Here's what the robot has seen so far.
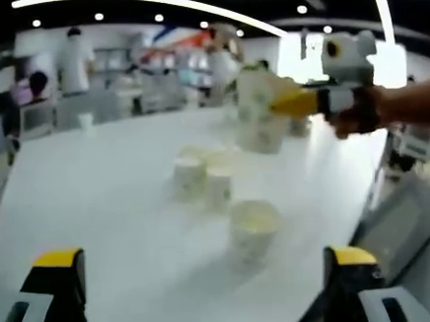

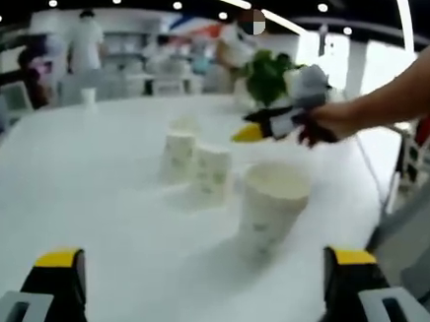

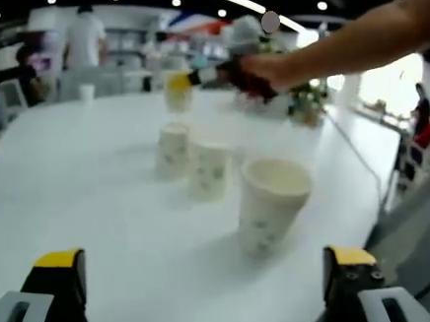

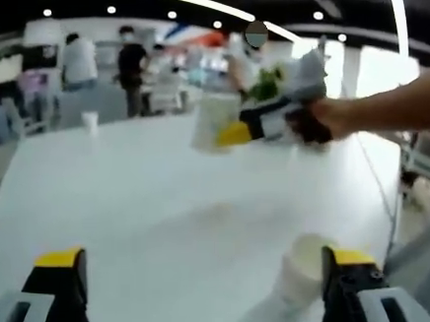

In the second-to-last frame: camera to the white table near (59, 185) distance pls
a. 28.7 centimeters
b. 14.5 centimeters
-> a.
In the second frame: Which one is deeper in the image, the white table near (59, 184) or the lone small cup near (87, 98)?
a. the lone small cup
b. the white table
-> a.
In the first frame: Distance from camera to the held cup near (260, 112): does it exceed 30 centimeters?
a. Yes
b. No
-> b.
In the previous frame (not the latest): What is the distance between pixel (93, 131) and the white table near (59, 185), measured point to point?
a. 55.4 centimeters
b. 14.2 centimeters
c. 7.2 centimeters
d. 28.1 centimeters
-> d.
